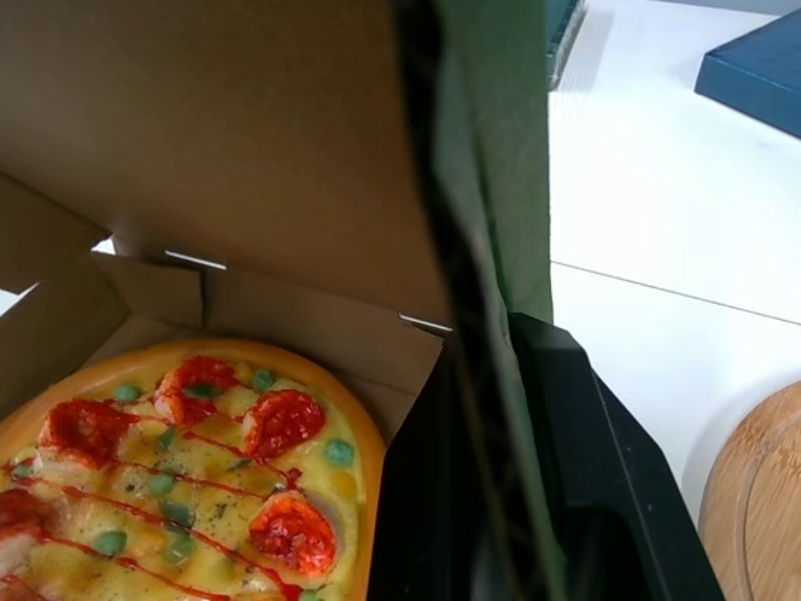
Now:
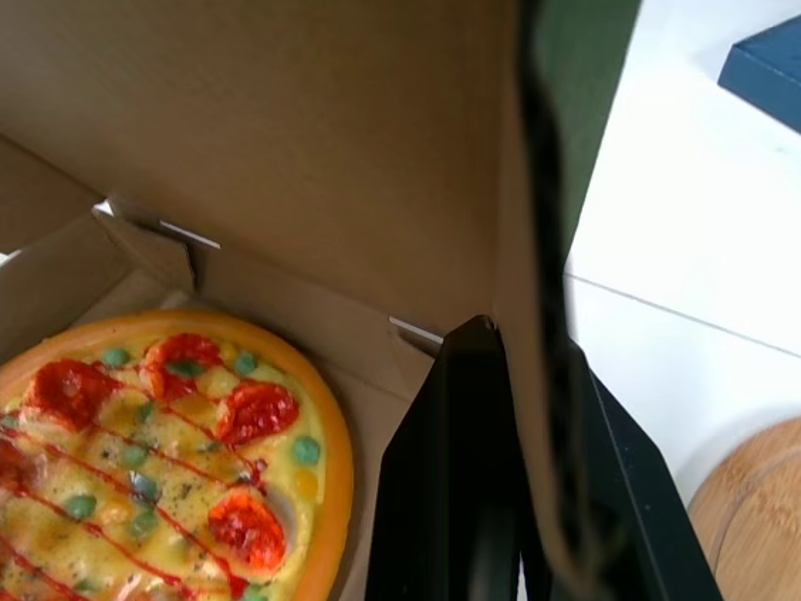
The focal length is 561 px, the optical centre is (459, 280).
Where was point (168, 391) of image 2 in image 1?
[187, 416]
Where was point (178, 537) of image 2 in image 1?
[220, 557]
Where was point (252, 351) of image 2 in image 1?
[267, 368]
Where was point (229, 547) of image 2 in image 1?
[275, 557]
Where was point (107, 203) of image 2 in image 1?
[110, 240]
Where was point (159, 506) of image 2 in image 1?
[195, 529]
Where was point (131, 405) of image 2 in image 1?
[151, 436]
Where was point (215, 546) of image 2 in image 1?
[260, 558]
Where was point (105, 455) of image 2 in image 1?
[130, 488]
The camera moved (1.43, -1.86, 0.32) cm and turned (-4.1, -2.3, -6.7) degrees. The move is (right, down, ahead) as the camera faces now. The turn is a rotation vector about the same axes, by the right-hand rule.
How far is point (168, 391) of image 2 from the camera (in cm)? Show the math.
In image 1: (187, 416)
Lens distortion: small
Corrected for the turn = (187, 416) rotated by (4.1, 2.3, 6.7) degrees = (206, 342)
Disparity in y = 342 - 391 = -49 px
Pixels from centre = 342 - 280 = 62 px
Depth = (focal length * move down - pixels from centre * move ahead) / disparity = (561 * (-1.86) - 62 * 0.32) / (-49) = (-1043.46 - 19.84) / (-49) = -1063.3 / (-49) = 21.7 cm
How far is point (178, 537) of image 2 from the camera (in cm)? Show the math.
In image 1: (220, 557)
Lens distortion: small
Corrected for the turn = (220, 557) rotated by (4.1, 2.3, 6.7) degrees = (226, 478)
Disparity in y = 478 - 537 = -59 px
Pixels from centre = 478 - 280 = 198 px
Depth = (focal length * move down - pixels from centre * move ahead) / disparity = (561 * (-1.86) - 198 * 0.32) / (-59) = (-1043.46 - 63.36) / (-59) = -1106.82 / (-59) = 18.8 cm
